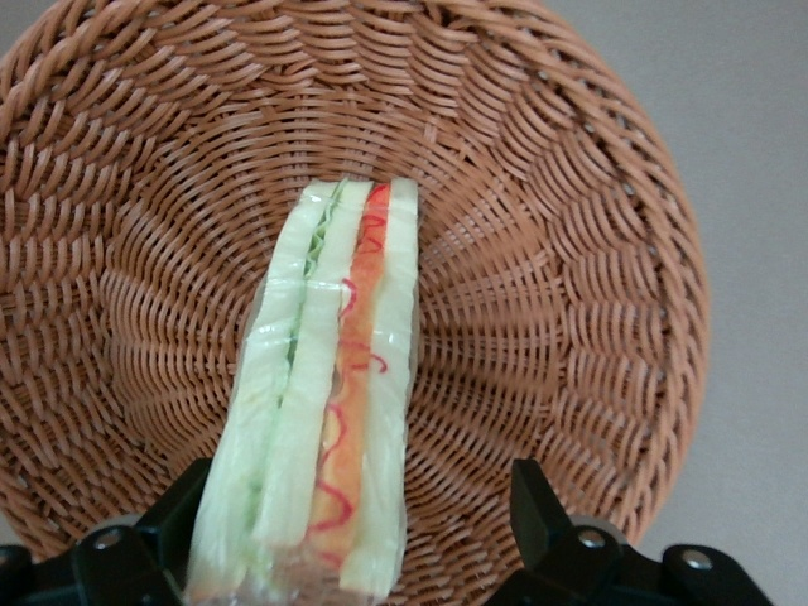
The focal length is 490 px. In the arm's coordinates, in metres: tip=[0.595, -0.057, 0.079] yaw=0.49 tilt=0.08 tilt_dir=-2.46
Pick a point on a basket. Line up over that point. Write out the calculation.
Basket: at (554, 253)
Going straight down, the gripper lands at: (371, 466)
Error right in the image ≈ 0.072 m
Error up in the image ≈ 0.066 m
Image right, in the arm's axes = (cos(yaw), sin(yaw)) = (cos(0.49), sin(0.49)) = (0.882, 0.471)
Image up, in the arm's axes = (-sin(yaw), cos(yaw)) = (-0.471, 0.882)
Move = error right × image right + error up × image up = 0.072 × (0.882, 0.471) + 0.066 × (-0.471, 0.882) = (0.032, 0.092) m
New position = tip + move = (0.595, -0.057) + (0.032, 0.092) = (0.627, 0.035) m
Length of the move = √(0.032² + 0.092²) = 0.097 m
Lined up to begin with (within 0.02 m)? 0.097 ≥ 0.02, so no
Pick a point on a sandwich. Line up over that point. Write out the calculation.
Sandwich: at (328, 392)
Going straight down, the gripper lands at: (371, 466)
Error right in the image ≈ -0.009 m
Error up in the image ≈ 0.033 m
Image right, in the arm's axes = (cos(yaw), sin(yaw)) = (cos(0.49), sin(0.49)) = (0.882, 0.471)
Image up, in the arm's axes = (-sin(yaw), cos(yaw)) = (-0.471, 0.882)
Move = error right × image right + error up × image up = -0.009 × (0.882, 0.471) + 0.033 × (-0.471, 0.882) = (-0.023, 0.025) m
New position = tip + move = (0.595, -0.057) + (-0.023, 0.025) = (0.572, -0.032) m
Length of the move = √((-0.023)² + 0.025²) = 0.034 m
Lined up to begin with (within 0.02 m)? 0.034 ≥ 0.02, so no
